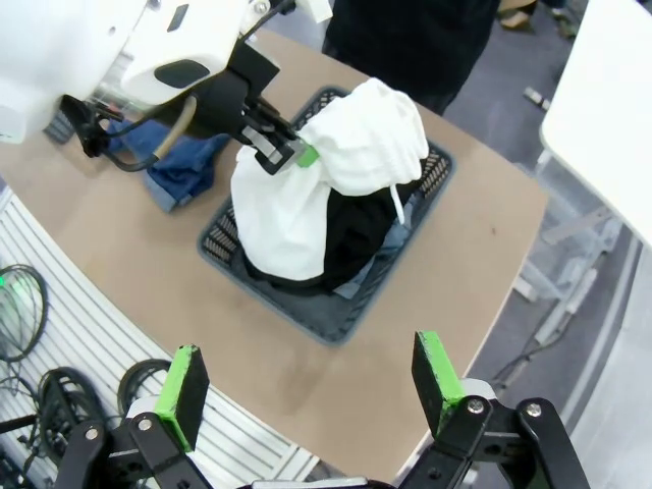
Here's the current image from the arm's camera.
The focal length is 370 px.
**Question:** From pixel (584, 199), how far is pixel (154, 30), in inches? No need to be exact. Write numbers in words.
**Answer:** seventy-eight inches

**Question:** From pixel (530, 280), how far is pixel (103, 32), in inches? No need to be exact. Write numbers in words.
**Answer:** sixty-four inches

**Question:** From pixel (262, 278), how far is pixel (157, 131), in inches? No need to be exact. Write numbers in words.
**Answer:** twelve inches

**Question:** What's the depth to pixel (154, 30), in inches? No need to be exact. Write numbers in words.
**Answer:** seven inches

